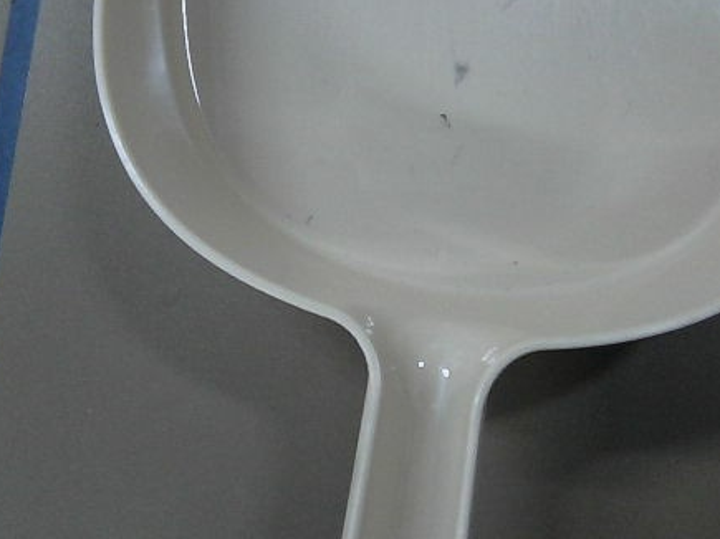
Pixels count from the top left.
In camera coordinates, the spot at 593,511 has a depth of 24.5 centimetres.
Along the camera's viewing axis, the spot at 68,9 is 26.6 centimetres out.
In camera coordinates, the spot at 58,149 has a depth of 26.4 centimetres.
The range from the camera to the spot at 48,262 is 26.3 centimetres.
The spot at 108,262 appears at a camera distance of 26.1 centimetres.
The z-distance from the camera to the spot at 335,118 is 25.5 centimetres.
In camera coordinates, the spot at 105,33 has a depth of 24.3 centimetres.
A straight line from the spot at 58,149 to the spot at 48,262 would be 3.8 centimetres long.
